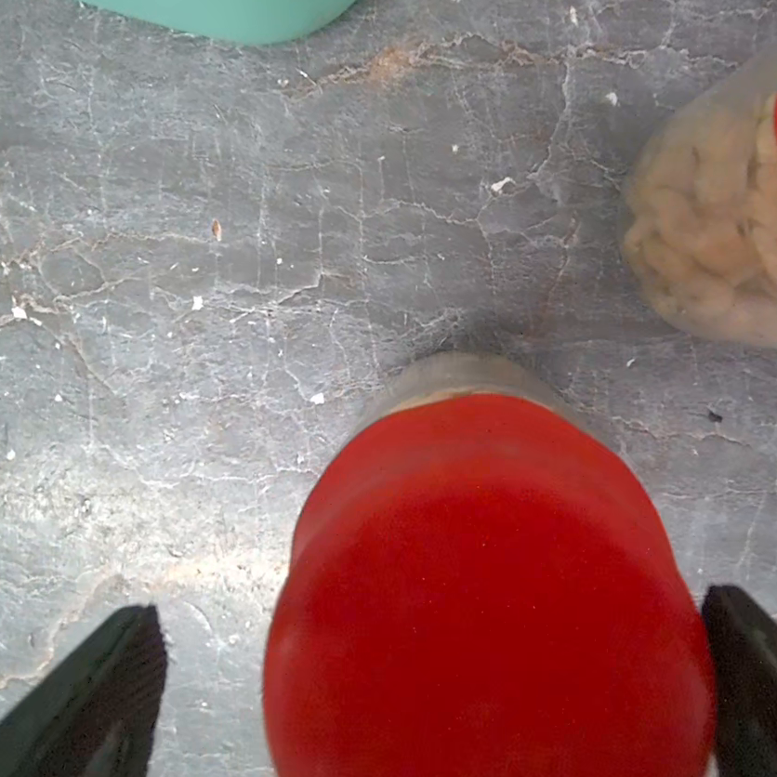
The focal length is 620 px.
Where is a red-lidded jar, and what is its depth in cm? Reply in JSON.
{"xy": [489, 683], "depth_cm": 7.8}
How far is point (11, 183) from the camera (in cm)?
22.3
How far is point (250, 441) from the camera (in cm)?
22.1
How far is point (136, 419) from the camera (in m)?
0.222
